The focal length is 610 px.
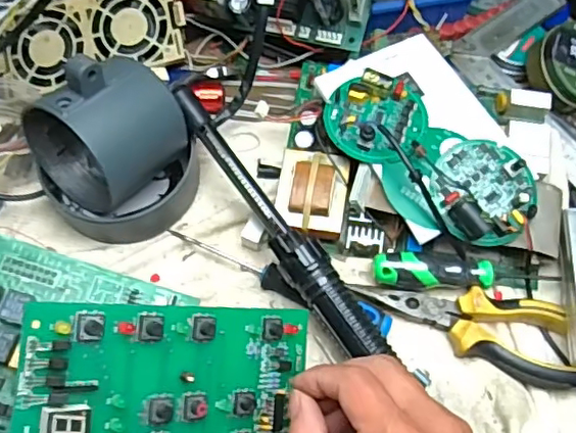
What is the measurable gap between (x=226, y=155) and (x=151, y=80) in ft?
0.23

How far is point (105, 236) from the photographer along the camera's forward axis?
43.5cm

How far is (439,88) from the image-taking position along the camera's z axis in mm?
444

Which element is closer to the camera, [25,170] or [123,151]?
[123,151]

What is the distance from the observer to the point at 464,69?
490 millimetres

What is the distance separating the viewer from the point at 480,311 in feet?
1.30

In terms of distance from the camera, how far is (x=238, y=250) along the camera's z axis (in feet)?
1.43

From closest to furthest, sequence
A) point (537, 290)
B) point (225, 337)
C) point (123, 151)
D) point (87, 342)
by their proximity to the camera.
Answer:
1. point (87, 342)
2. point (225, 337)
3. point (123, 151)
4. point (537, 290)

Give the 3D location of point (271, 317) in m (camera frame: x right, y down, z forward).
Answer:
(-0.010, 0.057, 0.344)

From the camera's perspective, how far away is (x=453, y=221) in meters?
0.40

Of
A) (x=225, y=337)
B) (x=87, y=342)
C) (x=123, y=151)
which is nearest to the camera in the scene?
(x=87, y=342)

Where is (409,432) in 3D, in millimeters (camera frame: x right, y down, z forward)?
(56, 100, 280)

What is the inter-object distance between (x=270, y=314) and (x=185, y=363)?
0.06 m

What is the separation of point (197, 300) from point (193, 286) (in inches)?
0.44

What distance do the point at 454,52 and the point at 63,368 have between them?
38.0 cm

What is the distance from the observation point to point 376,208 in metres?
0.41

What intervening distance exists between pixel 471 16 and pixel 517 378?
1.020ft

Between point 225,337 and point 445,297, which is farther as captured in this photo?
point 445,297

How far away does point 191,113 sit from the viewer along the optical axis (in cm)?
40.8

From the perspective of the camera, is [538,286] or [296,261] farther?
[538,286]

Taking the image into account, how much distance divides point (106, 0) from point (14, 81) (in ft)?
0.30

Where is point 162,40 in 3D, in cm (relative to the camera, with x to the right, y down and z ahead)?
(-9.1, -12.9, 44.4)

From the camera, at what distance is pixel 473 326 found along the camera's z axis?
391mm
